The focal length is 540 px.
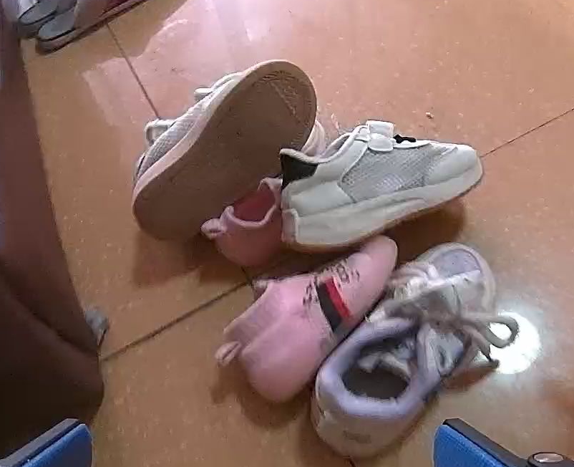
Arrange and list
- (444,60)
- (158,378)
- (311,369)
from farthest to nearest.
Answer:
(444,60), (158,378), (311,369)

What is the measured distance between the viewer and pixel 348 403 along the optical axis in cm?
28.2

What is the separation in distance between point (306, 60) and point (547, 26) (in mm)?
281

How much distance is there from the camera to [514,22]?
537 mm

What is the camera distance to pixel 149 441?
355 mm

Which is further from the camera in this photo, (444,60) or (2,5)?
(2,5)

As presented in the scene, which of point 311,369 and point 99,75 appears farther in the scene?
point 99,75

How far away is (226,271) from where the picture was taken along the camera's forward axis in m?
0.420

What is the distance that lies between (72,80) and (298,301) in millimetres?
449

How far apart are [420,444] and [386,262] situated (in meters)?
0.122

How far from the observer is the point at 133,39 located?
62.7 centimetres

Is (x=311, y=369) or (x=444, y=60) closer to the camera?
(x=311, y=369)

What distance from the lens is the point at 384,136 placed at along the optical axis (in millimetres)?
358

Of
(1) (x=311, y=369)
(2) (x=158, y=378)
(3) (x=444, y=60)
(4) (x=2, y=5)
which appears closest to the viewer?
(1) (x=311, y=369)

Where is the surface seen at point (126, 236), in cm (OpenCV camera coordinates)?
(-14.0, 0.1, 45.7)

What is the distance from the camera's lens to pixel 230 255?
15.71 inches

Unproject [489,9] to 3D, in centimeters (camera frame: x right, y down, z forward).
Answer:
(23.4, -26.4, 55.3)

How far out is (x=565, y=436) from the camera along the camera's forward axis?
1.014ft

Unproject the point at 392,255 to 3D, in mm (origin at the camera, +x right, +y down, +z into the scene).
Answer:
(68, 13, 344)

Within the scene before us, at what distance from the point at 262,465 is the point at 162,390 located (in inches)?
3.70

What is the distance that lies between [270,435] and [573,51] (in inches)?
19.43

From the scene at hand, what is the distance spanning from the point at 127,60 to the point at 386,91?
310 millimetres

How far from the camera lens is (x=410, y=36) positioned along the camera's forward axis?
542mm
